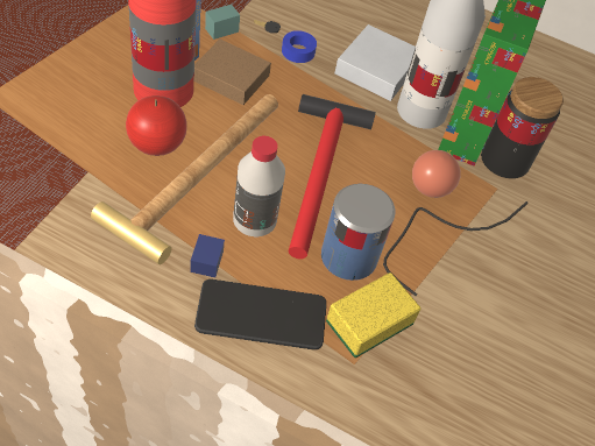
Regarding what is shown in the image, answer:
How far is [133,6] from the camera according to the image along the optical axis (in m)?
1.022

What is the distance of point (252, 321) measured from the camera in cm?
94.8

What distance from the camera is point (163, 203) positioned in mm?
1018

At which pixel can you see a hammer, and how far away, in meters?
(178, 188), 1.036 meters

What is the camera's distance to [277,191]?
975mm

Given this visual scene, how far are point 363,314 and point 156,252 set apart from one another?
0.263 meters

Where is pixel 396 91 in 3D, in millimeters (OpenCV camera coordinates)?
(150, -200, 1221)

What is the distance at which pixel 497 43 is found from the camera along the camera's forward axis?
995 mm

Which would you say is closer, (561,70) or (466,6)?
(466,6)

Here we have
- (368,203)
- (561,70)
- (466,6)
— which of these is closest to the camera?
(368,203)

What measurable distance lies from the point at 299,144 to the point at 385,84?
0.172m

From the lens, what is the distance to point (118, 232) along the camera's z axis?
0.989 metres

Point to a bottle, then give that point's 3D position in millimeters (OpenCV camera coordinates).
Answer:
[259, 189], at (-46, -40, 957)

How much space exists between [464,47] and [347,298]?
384mm

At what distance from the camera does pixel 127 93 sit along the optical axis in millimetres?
1159

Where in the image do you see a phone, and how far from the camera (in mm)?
[261,314], 956 mm

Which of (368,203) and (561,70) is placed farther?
(561,70)

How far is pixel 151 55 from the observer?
1.067 metres

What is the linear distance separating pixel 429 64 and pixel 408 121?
0.114 meters

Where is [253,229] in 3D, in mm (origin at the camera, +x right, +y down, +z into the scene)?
(-57, 9, 1022)
